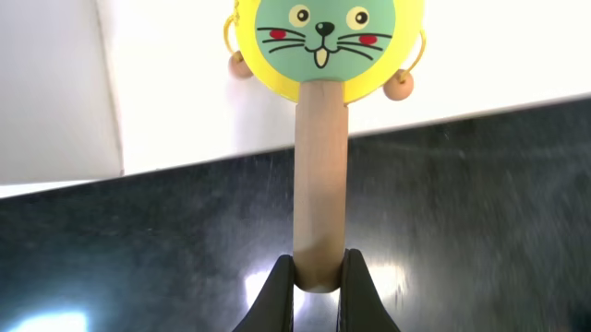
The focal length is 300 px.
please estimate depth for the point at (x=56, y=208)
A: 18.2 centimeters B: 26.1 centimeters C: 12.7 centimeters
B
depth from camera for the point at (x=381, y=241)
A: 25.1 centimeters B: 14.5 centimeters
A
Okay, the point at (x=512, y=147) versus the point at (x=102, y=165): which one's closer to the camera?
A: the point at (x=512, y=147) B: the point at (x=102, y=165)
B
